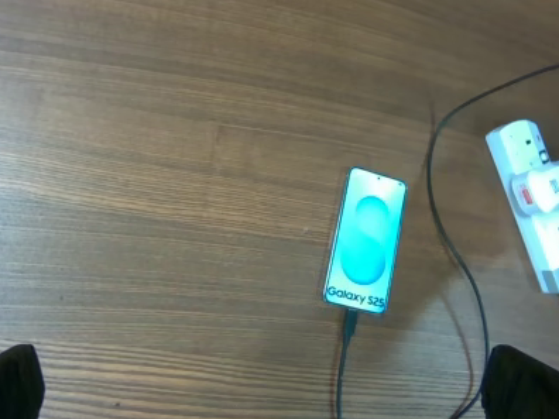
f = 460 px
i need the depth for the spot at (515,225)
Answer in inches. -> It's roughly 21.8 in from the lens.
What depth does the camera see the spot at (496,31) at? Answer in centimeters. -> Its depth is about 58.3 cm.
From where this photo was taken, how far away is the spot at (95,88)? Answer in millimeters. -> Close to 428 mm.
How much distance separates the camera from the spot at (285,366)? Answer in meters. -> Looks like 0.450 m.
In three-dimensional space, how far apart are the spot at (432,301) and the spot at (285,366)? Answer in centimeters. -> Around 18.0 cm, point to point.
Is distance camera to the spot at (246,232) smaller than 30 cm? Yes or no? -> No.
